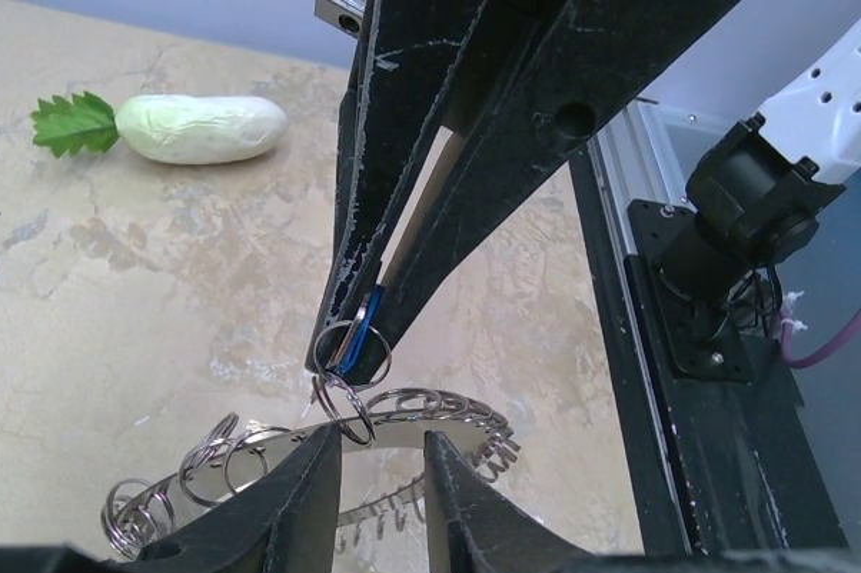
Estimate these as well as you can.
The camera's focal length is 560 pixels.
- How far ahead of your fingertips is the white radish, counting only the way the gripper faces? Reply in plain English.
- 326 mm in the pointing direction.
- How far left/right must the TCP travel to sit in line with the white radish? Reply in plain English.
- Probably 173 mm to the left.
